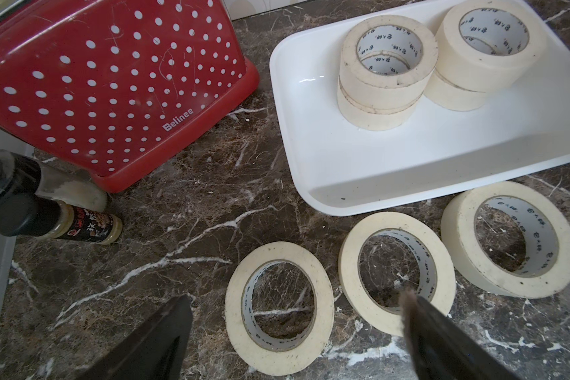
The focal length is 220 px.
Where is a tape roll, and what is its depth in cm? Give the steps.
Location: (277, 357)
Opposite edges: (225, 308), (333, 308)
Span in the image = 333 − 225 = 108 px
Physical span ≈ 11.3 cm
Distance from the camera = focal length × physical span ÷ span in the image = 220 × 11.3 ÷ 108 = 23.0 cm
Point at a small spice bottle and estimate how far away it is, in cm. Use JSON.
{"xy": [34, 216], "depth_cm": 21.6}
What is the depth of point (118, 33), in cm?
20.4
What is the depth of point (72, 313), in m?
0.281
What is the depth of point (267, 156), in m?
0.332
